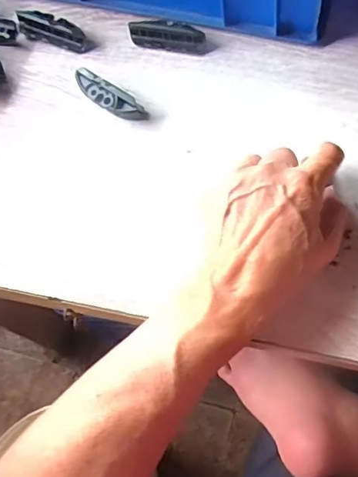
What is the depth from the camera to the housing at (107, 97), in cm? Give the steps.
Edges: (75, 76), (148, 119)
Physical size across the line of sight ~ 7.4 cm
Size in pixels = sqrt((148 - 75)**2 + (119 - 76)**2) = 85 px
Focal length ~ 490 px
Depth = focal length * physical size / size in pixels = 490 * 7.4 / 85 = 42.7 cm
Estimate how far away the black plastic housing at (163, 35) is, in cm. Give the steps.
Edges: (128, 30), (207, 41)
Physical size across the line of sight ~ 7.4 cm
Size in pixels = sqrt((207 - 128)**2 + (41 - 30)**2) = 80 px
Depth = focal length * physical size / size in pixels = 490 * 7.4 / 80 = 45.3 cm
